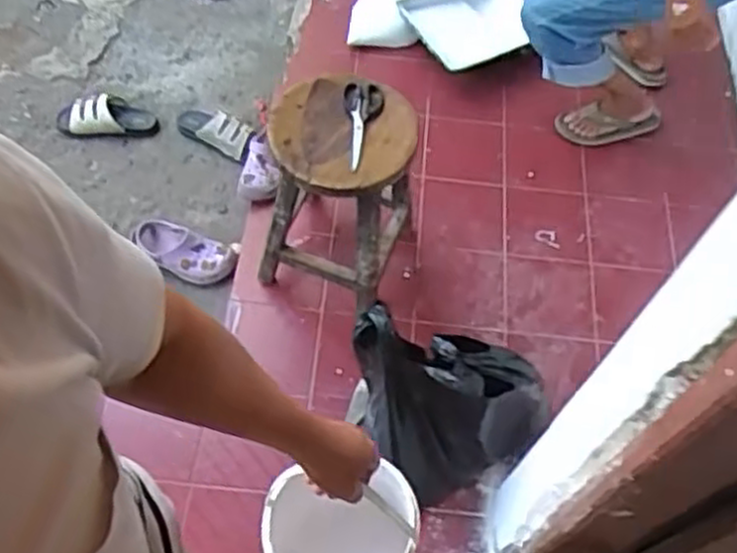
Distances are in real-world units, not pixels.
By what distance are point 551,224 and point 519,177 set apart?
0.552ft

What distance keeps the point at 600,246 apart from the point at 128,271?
1.666 m

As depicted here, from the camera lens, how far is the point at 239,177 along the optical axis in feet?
6.818

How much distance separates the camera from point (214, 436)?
1.564 meters

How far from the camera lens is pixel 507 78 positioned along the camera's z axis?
2.199 m

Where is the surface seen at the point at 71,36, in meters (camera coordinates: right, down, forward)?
(-1.018, -0.825, 2.666)

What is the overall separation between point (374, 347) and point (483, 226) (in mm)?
705

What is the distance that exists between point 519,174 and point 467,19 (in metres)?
0.917

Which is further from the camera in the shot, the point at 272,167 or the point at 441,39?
the point at 441,39

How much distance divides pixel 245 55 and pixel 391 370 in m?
1.523

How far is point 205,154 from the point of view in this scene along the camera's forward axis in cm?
221.2

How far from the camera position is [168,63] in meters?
2.479

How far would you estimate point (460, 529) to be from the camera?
1517mm

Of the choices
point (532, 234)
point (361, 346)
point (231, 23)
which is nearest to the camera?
point (361, 346)

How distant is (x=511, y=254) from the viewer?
192.1cm

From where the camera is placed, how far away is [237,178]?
209.6 centimetres

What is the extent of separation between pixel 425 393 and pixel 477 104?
1.102 meters

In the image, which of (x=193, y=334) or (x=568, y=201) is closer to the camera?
(x=193, y=334)

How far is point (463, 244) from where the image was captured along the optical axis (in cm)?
192.5

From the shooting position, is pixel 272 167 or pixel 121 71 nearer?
pixel 272 167

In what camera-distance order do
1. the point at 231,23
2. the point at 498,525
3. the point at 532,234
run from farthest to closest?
1. the point at 231,23
2. the point at 532,234
3. the point at 498,525

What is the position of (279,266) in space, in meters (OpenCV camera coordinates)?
(-0.211, -0.025, 1.846)

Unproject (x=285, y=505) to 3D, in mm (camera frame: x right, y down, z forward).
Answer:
(-125, 346, 1170)
